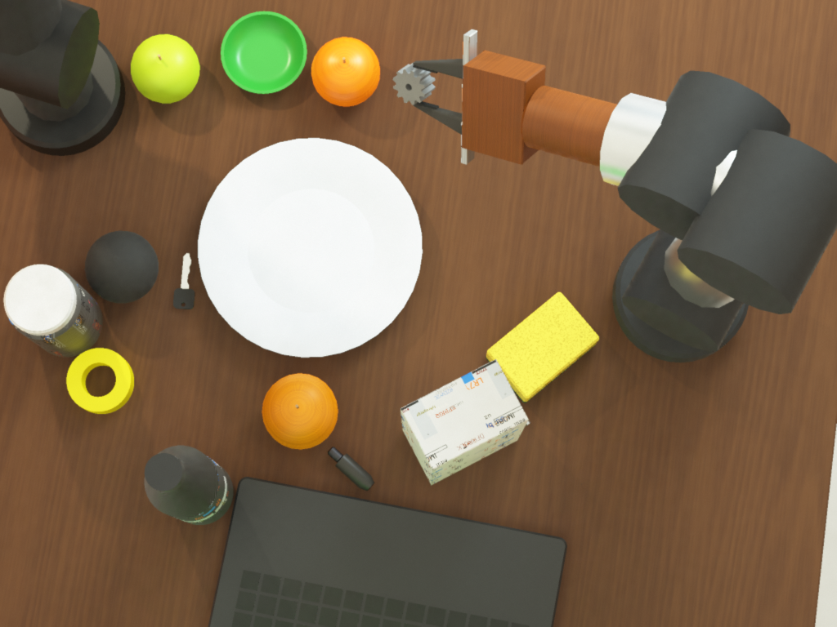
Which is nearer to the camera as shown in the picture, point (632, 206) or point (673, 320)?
point (632, 206)

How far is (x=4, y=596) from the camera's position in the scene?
1.564 meters

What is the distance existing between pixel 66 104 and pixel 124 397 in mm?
274

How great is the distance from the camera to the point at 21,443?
5.209ft

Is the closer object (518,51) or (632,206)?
(632,206)

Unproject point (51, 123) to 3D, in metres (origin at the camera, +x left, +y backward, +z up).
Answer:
(0.342, -1.604, 0.177)

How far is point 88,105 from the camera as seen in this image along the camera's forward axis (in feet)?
5.273

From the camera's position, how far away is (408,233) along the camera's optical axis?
5.260 feet

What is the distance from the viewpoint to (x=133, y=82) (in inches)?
63.61

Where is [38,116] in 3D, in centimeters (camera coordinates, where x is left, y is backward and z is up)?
(35.3, -159.9, 18.4)

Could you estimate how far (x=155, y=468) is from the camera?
135.3cm

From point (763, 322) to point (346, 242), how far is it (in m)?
0.398

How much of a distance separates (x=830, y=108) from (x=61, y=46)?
72.2 cm

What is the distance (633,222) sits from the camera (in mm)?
1622

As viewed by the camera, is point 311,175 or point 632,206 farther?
point 311,175

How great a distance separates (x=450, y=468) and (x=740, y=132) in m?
0.413

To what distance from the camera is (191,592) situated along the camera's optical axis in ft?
5.131
